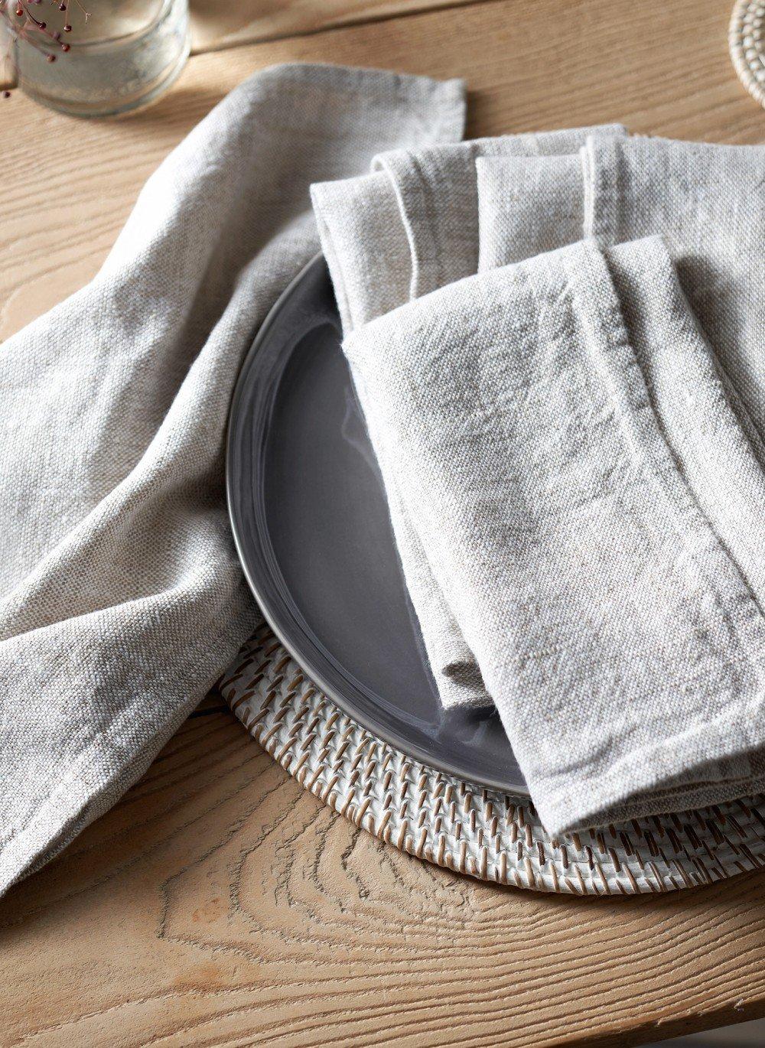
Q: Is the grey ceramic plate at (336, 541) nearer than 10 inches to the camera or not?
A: Nope
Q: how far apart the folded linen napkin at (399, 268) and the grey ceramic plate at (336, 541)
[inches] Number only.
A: 4.8
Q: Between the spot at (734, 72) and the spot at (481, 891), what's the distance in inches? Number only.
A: 16.8
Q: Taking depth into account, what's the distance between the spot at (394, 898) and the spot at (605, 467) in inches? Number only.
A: 7.4
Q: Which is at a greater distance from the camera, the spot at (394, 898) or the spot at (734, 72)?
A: spot at (734, 72)
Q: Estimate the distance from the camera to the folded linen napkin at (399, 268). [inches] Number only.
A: 24.2
